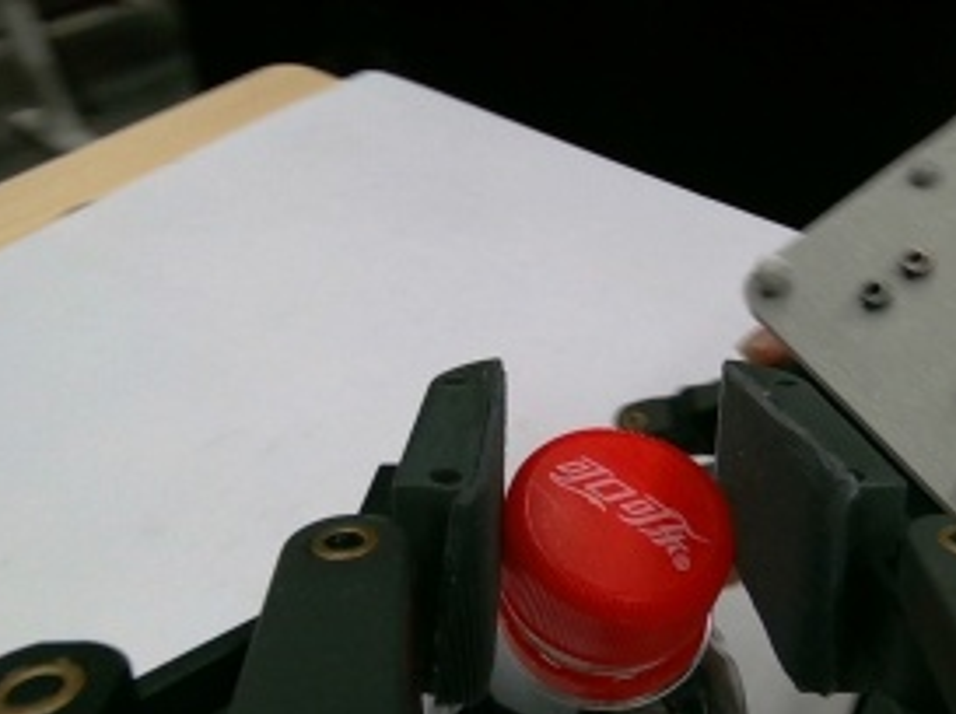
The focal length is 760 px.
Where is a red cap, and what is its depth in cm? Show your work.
Position in the image: (614, 558)
Endpoints: (558, 691), (654, 439)
Apparent span = √((654 − 558)² + (691 − 439)²) = 270 px
True span ≈ 3.3 cm
Depth = focal length × true span / apparent span = 760 × 3.3 / 270 = 9.3 cm
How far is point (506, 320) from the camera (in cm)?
42.8
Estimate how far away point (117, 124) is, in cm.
156.5
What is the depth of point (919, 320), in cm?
11.1
